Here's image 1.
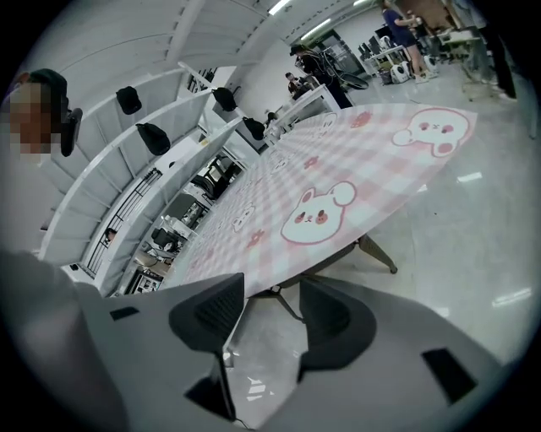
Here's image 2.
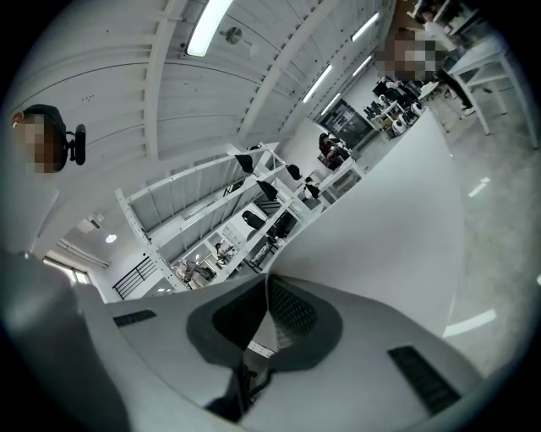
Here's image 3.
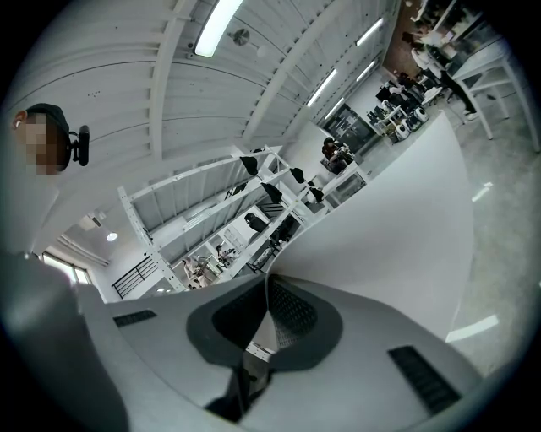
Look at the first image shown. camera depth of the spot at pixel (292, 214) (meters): 0.154
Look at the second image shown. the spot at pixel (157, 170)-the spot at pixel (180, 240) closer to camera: spot at pixel (180, 240)
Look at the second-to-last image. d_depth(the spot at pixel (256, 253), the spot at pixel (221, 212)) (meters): 0.474
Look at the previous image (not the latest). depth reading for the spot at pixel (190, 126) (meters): 1.490
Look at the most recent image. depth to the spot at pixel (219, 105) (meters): 1.498
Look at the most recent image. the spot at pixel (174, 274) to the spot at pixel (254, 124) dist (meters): 2.739
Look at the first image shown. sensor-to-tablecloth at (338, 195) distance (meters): 0.115
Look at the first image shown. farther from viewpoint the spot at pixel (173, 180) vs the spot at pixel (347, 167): spot at pixel (173, 180)
